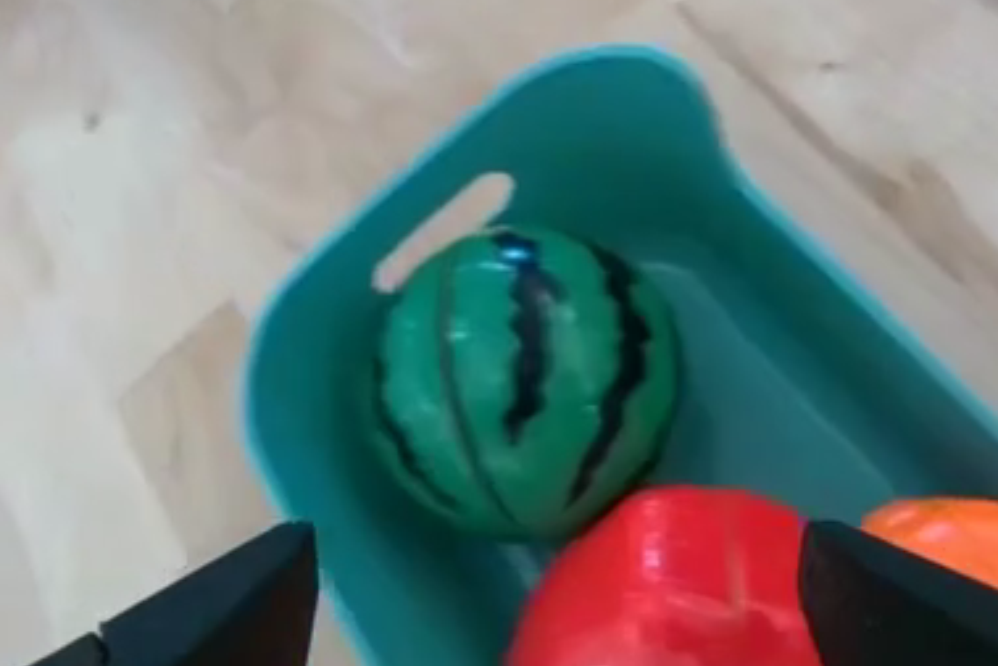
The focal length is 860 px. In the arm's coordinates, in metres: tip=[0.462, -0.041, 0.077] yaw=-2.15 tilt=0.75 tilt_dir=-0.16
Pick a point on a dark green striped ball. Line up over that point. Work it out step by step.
Dark green striped ball: pixel (525, 346)
Going straight down, the gripper lands at: (604, 586)
Gap right in the picture: about -0.010 m
Gap up in the picture: about 0.038 m
Picture right, in the arm's axes = (cos(yaw), sin(yaw)) = (cos(-2.15), sin(-2.15)) = (-0.547, -0.837)
Picture up, in the arm's axes = (-sin(yaw), cos(yaw)) = (0.837, -0.547)
Move = gap right * picture right + gap up * picture up = -0.010 * (-0.547, -0.837) + 0.038 * (0.837, -0.547) = (0.037, -0.012) m
Target = tip + move = (0.462, -0.041) + (0.037, -0.012) = (0.499, -0.053) m
Distance to move = sqrt(0.037^2 + (-0.012)^2) = 0.039 m
Lined up before the move (within 0.02 m)? 0.039 >= 0.02, so no
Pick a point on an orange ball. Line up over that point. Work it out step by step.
Orange ball: pixel (994, 540)
Going straight down, the gripper lands at: (604, 586)
Gap right in the picture: about 0.055 m
Gap up in the picture: about 0.005 m
Picture right, in the arm's axes = (cos(yaw), sin(yaw)) = (cos(-2.15), sin(-2.15)) = (-0.547, -0.837)
Picture up, in the arm's axes = (-sin(yaw), cos(yaw)) = (0.837, -0.547)
Move = gap right * picture right + gap up * picture up = 0.055 * (-0.547, -0.837) + 0.005 * (0.837, -0.547) = (-0.026, -0.049) m
Target = tip + move = (0.462, -0.041) + (-0.026, -0.049) = (0.436, -0.090) m
Distance to move = sqrt((-0.026)^2 + (-0.049)^2) = 0.055 m
Lined up before the move (within 0.02 m)? 0.055 >= 0.02, so no
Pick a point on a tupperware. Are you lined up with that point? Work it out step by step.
Tupperware: pixel (830, 422)
Going straight down, the gripper lands at: (604, 586)
Gap right in the picture: about 0.036 m
Gap up in the picture: about 0.037 m
Picture right, in the arm's axes = (cos(yaw), sin(yaw)) = (cos(-2.15), sin(-2.15)) = (-0.547, -0.837)
Picture up, in the arm's axes = (-sin(yaw), cos(yaw)) = (0.837, -0.547)
Move = gap right * picture right + gap up * picture up = 0.036 * (-0.547, -0.837) + 0.037 * (0.837, -0.547) = (0.011, -0.050) m
Target = tip + move = (0.462, -0.041) + (0.011, -0.050) = (0.473, -0.091) m
Distance to move = sqrt(0.011^2 + (-0.050)^2) = 0.051 m
Lined up (within 0.02 m)? 0.051 >= 0.02, so no
